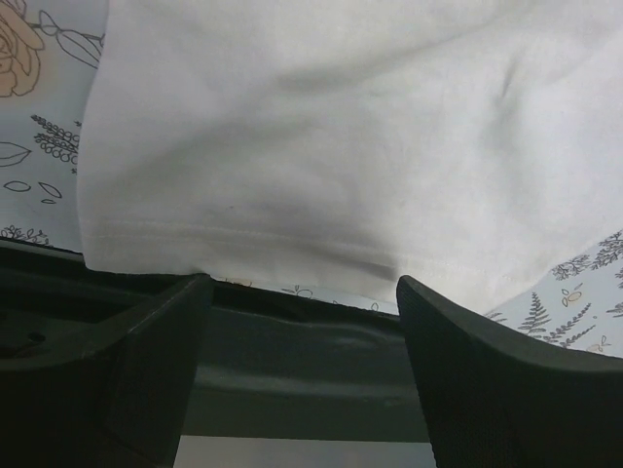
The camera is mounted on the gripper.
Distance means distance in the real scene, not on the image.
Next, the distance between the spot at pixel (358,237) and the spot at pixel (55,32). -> 10.9 cm
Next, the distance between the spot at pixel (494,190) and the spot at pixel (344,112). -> 6.8 cm
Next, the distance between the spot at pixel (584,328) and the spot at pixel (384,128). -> 19.5 cm
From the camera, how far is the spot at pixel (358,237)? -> 14.6 cm
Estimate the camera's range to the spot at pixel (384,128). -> 11.8 cm
